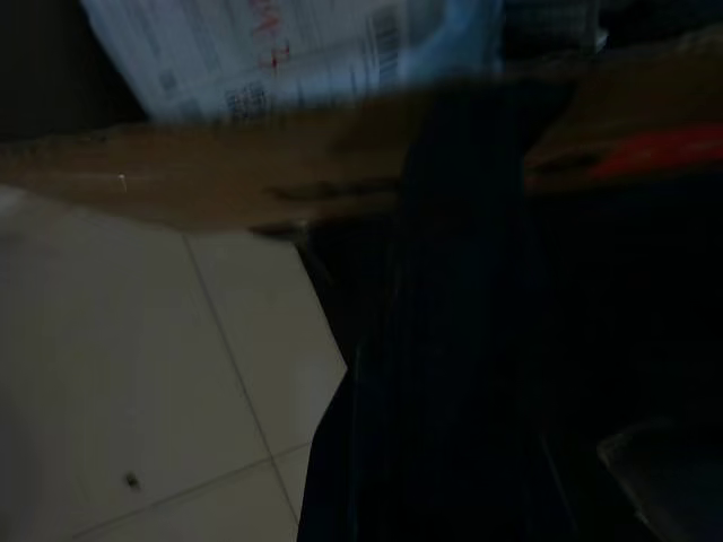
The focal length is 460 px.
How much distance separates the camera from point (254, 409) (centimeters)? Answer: About 84.9 cm.
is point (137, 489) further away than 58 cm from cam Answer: Yes.
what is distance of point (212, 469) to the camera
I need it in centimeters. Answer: About 85.3 cm.
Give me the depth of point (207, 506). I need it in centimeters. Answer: About 85.1 cm.
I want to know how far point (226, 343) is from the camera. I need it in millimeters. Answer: About 865 mm.
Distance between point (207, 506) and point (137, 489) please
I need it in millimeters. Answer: About 142 mm.
